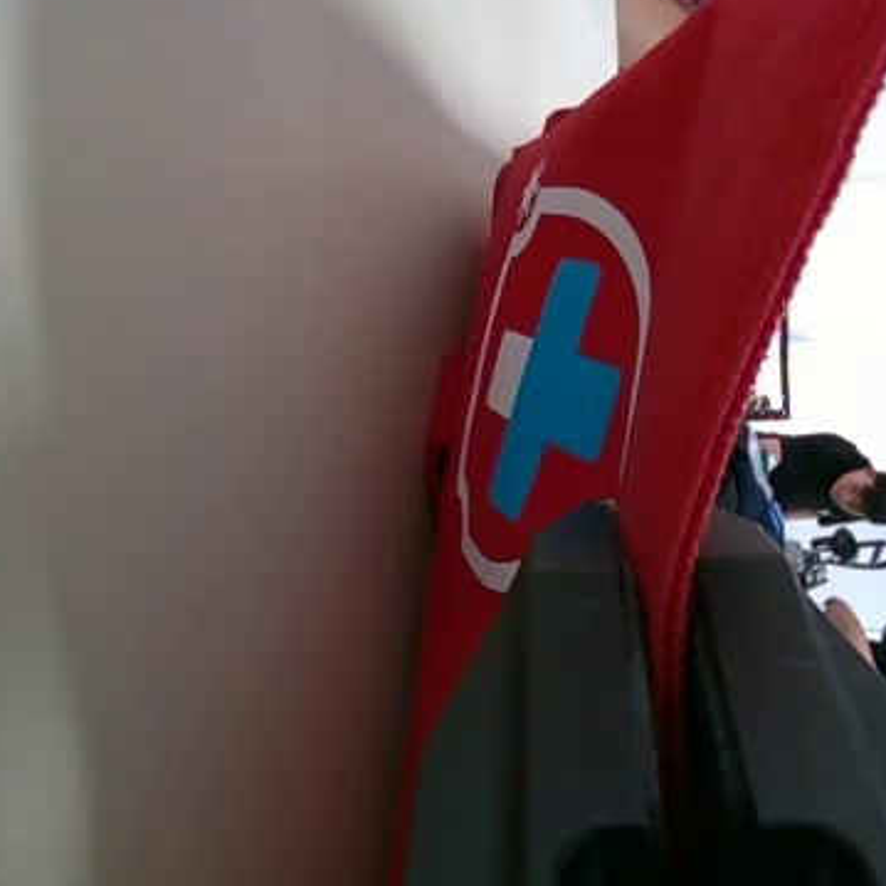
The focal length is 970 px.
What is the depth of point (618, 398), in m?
0.115
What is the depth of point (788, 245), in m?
0.065
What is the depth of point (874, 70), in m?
0.064
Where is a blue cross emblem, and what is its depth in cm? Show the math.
Position in the image: (554, 396)
Edge pixels: (524, 507), (585, 263)
Size in pixels = sqrt((585 - 524)^2 + (507 - 263)^2) = 252 px
True size ≈ 3.5 cm
Depth = focal length * true size / size in pixels = 970 * 3.5 / 252 = 13.5 cm
